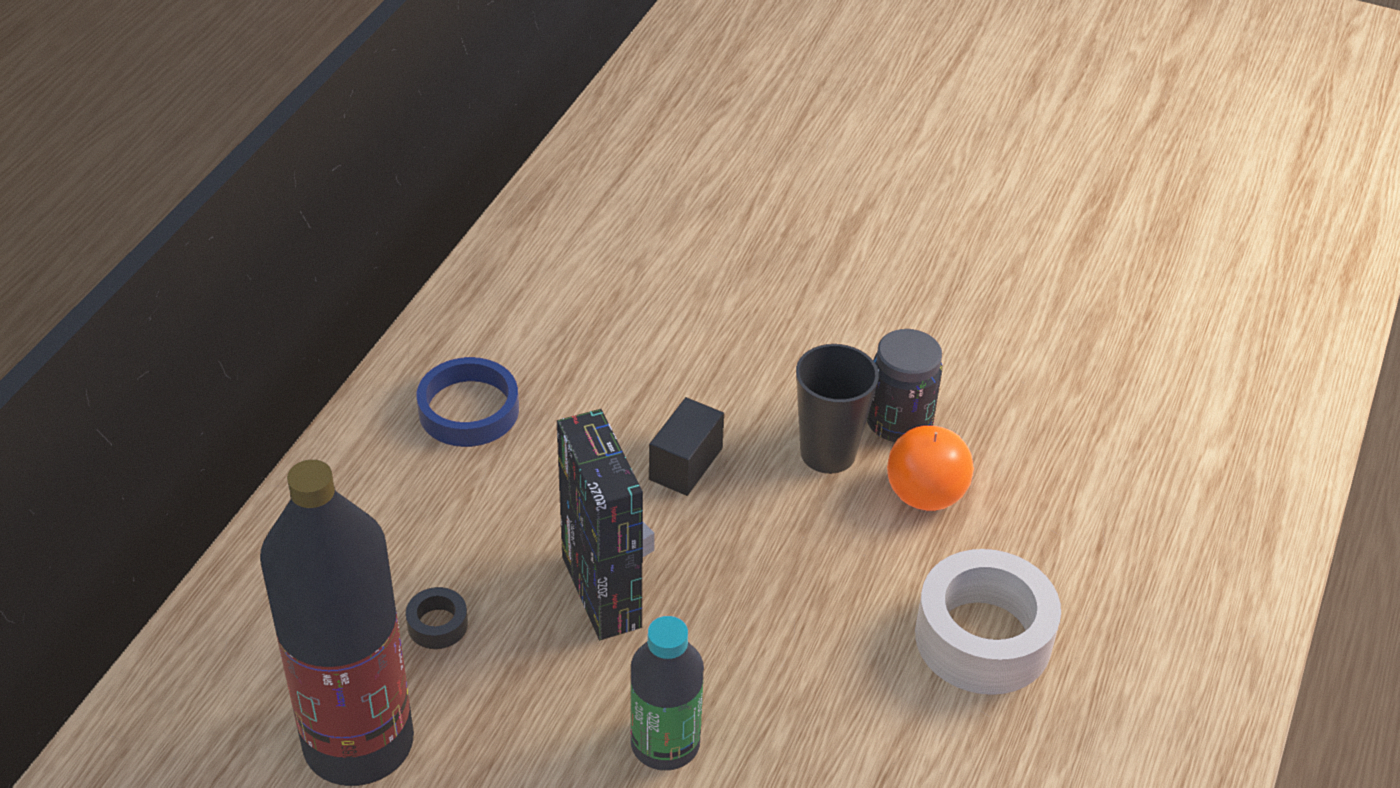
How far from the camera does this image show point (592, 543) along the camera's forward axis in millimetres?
1471

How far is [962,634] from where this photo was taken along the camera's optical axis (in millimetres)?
1499

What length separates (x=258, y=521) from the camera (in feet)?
5.334

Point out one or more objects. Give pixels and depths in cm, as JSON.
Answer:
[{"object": "box", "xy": [686, 446], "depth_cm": 163.5}, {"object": "cup", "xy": [833, 419], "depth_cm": 162.1}]

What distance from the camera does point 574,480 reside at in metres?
1.475

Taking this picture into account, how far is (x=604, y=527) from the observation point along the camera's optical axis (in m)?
1.444

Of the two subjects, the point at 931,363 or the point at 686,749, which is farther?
the point at 931,363

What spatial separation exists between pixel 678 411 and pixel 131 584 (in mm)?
536

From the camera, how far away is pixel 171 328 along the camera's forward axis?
1.650 metres

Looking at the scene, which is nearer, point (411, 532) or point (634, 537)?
point (634, 537)

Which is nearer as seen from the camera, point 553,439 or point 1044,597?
point 1044,597

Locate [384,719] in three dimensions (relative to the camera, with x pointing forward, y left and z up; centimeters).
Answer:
(139.9, 23.8, -24.6)

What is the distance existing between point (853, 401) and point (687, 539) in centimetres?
18.9

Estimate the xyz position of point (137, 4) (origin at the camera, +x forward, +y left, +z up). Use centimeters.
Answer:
(376.3, 114.2, 79.1)

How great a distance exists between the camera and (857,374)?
1660 mm

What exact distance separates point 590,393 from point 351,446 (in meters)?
0.227

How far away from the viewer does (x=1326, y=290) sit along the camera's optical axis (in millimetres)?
1877

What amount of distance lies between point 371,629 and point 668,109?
2.973 ft
